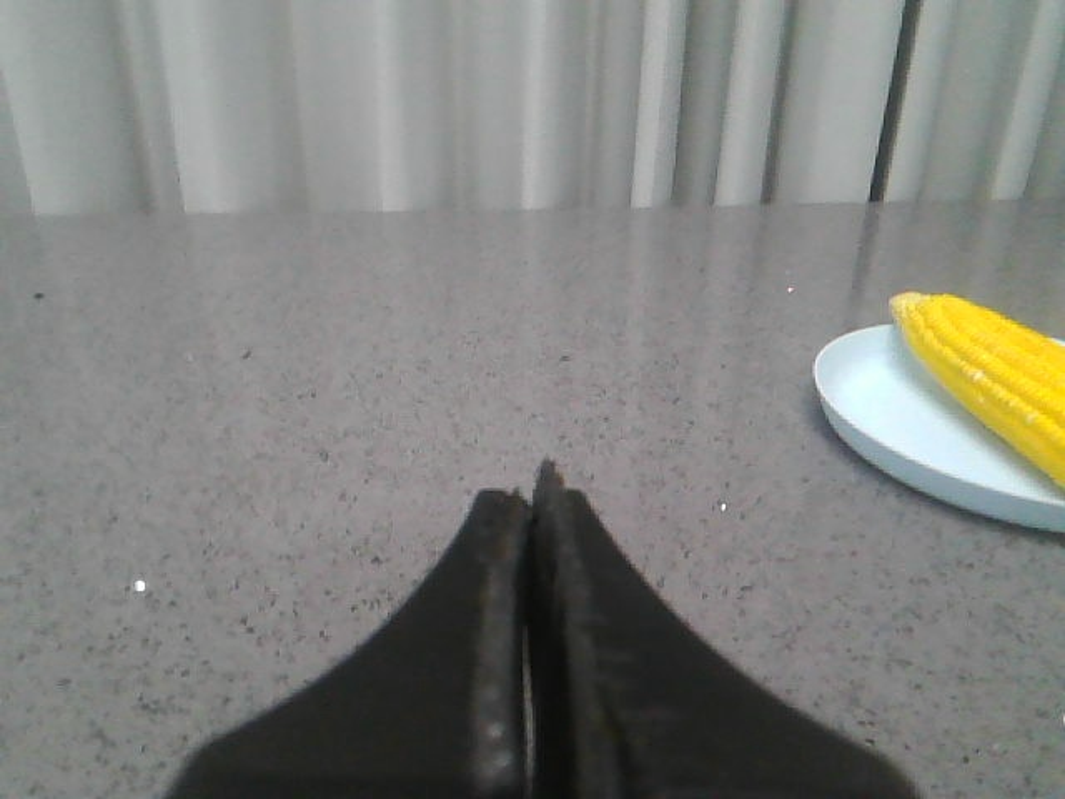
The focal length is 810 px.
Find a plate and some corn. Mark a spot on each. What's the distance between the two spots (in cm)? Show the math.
Plate: at (886, 406), depth ≈ 41.4 cm
Corn: at (1000, 367), depth ≈ 37.7 cm
Offset across the image ≈ 4.2 cm
Depth offset = 41.4 - 37.7 = 3.7 cm
Total distance = √(offset across the image² + depth offset²) = √(4.2² + 3.7²) = 5.6 cm
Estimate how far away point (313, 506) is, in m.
0.335
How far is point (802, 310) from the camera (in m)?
0.542
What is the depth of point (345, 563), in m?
0.303
